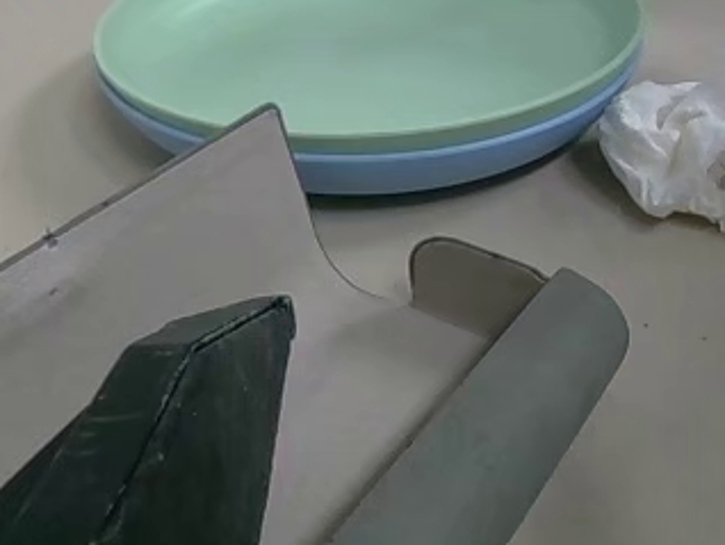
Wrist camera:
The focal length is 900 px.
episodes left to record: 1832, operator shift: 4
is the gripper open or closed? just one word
open
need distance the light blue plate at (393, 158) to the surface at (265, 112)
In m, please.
About 0.08 m.
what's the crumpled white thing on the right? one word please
tissue
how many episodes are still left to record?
there are 1832 episodes left to record.
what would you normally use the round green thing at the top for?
serving or holding food
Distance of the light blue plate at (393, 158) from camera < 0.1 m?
no
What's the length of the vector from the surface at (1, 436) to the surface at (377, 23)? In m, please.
Somewhere around 0.25 m.
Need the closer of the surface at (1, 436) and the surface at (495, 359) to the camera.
The closer one is the surface at (1, 436).
